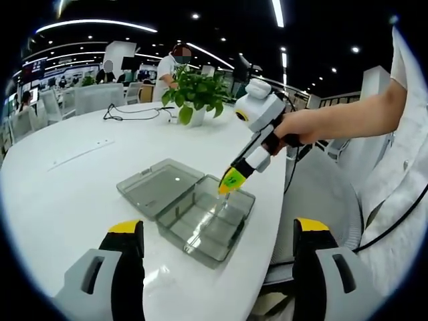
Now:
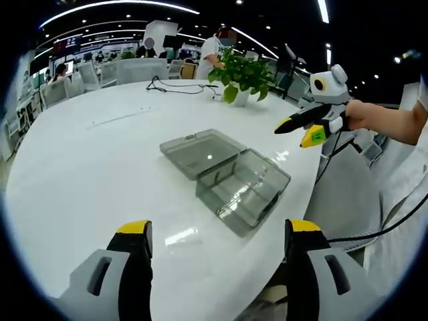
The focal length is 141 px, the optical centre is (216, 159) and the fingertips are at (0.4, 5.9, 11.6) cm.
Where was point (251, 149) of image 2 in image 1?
[209, 175]
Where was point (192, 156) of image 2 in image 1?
[150, 193]
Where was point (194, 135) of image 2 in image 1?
[150, 169]
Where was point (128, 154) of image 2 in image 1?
[89, 197]
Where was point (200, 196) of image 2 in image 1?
[164, 236]
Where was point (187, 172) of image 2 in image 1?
[146, 213]
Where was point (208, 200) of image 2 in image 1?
[172, 239]
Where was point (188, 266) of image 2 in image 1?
[167, 304]
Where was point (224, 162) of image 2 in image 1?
[181, 196]
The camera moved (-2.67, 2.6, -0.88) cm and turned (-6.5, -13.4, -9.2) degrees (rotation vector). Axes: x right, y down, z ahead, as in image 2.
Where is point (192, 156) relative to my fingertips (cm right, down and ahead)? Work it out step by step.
Same point in image 1: (150, 193)
Lens distortion: too large to triangulate
Depth by eye ≈ 27.9 cm
Right of the camera = (x - centre x) · depth / focal length = (192 - 216) · 27.9 / 141 = -4.7 cm
Down from the camera = (y - centre y) · depth / focal length = (156 - 159) · 27.9 / 141 = -0.6 cm
Offset = (right, down, depth) - fingertips = (-4.7, -0.6, 27.9) - (0.4, 5.9, 11.6) = (-5.1, -6.5, 16.3) cm
If I closed now, would that point be between the fingertips? no
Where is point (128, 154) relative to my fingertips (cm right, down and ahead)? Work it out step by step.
Same point in image 1: (89, 197)
Lens distortion: too large to triangulate
Depth by eye ≈ 27.2 cm
Right of the camera ≈ -19.7 cm
Down from the camera ≈ -1.2 cm
Offset = (right, down, depth) - fingertips = (-19.7, -1.2, 27.2) - (0.4, 5.9, 11.6) = (-20.1, -7.1, 15.6) cm
If I closed now, would that point be between the fingertips? no
